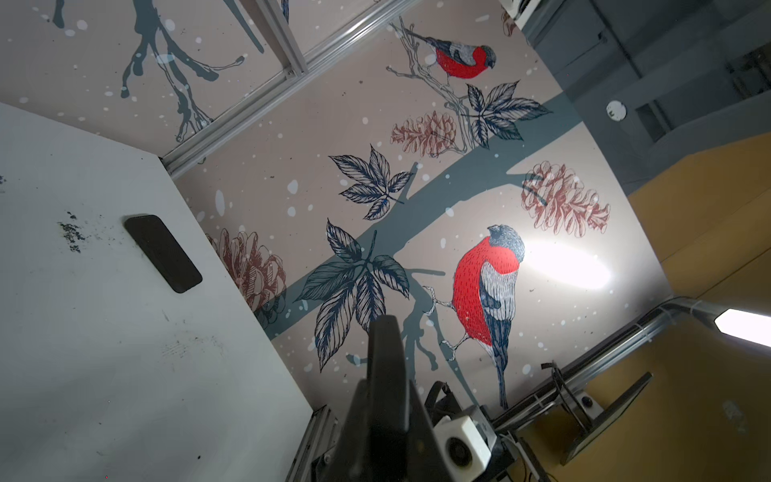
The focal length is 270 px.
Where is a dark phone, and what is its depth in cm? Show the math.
Position in the image: (145, 228)
Endpoints: (150, 260), (176, 241)
Apparent span = sqrt((176 - 150)**2 + (260 - 241)**2) = 32 px
Real span ~ 6.0 cm
Depth = focal length * real span / apparent span = 270 * 6.0 / 32 = 50.6 cm
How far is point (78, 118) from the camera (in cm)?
50.0
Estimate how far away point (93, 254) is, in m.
0.395
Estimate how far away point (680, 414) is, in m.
0.777
